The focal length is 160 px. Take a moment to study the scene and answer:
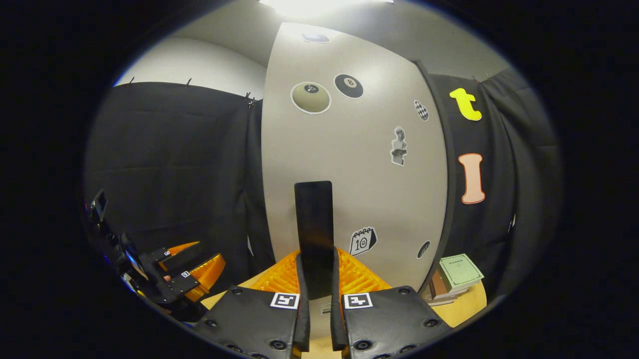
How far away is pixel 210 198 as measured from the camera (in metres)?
0.542

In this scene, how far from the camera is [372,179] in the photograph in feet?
0.655

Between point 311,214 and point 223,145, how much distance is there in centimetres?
61.5

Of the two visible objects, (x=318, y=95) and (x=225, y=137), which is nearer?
(x=318, y=95)

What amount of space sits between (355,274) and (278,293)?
0.059 m

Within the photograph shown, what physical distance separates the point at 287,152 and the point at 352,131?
0.087 m

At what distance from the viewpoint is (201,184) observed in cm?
50.8

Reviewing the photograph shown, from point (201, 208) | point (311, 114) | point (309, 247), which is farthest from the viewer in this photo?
point (201, 208)

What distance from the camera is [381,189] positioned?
20.7 cm

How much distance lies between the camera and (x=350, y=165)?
18.6 centimetres

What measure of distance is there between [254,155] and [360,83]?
1.856 feet

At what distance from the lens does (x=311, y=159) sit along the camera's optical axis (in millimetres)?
167

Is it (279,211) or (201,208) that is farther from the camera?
(201,208)

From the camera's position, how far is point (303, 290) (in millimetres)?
80

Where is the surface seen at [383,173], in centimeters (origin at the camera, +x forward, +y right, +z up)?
(20.7, 8.5, 1.4)

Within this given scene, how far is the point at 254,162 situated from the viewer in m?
0.637

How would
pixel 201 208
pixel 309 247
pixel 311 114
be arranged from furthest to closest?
pixel 201 208 > pixel 311 114 > pixel 309 247

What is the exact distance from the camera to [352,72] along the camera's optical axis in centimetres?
18.5

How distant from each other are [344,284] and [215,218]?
2.207 ft

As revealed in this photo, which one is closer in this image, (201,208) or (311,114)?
(311,114)

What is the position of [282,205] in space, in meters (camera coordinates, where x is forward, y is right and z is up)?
(0.154, -0.038, -0.025)

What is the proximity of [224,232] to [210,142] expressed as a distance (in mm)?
441

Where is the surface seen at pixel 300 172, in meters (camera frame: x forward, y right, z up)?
(0.163, -0.020, 0.012)
